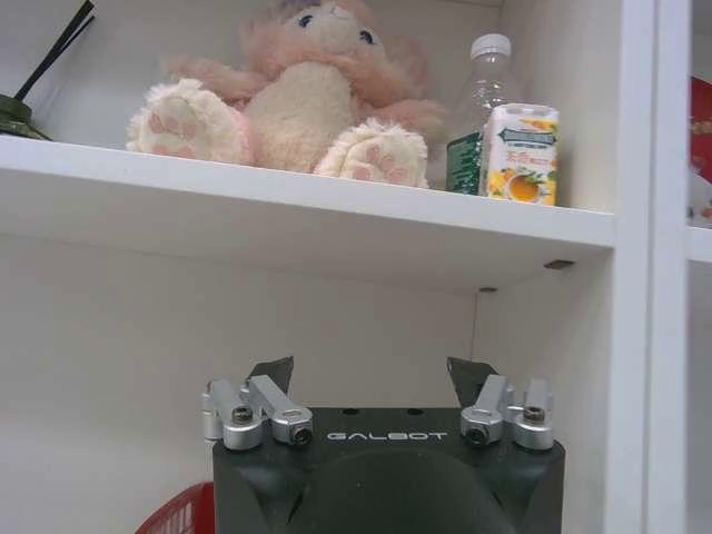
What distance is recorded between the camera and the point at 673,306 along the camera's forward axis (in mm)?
217

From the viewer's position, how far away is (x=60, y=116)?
18.99 inches

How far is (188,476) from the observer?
1.394 ft

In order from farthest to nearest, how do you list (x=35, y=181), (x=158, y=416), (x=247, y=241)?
1. (x=158, y=416)
2. (x=247, y=241)
3. (x=35, y=181)

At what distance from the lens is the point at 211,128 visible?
25.8cm

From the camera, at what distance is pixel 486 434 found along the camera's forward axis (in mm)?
129

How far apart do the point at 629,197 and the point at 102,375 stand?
47.4 centimetres

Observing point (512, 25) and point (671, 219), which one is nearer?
point (671, 219)

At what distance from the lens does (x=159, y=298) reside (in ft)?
1.480

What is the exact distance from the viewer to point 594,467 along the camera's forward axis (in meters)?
0.215

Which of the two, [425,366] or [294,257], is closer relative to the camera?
[294,257]

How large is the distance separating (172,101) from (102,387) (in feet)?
1.052

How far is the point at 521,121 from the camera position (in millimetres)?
274

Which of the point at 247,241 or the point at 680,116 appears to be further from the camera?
the point at 247,241

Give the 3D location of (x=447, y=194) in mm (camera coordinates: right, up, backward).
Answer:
(49, 39, -222)

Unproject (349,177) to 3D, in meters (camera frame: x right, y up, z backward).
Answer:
(-0.001, 0.057, -0.267)

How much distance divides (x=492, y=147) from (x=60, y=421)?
470 millimetres

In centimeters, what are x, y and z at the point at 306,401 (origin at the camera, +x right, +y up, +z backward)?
(-4.5, -13.2, -43.8)

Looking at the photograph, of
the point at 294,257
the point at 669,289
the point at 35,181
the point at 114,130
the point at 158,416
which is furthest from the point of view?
the point at 114,130

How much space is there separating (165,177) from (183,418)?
298 mm

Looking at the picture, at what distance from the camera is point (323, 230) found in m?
0.265

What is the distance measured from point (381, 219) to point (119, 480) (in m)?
0.389

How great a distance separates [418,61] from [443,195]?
0.966ft
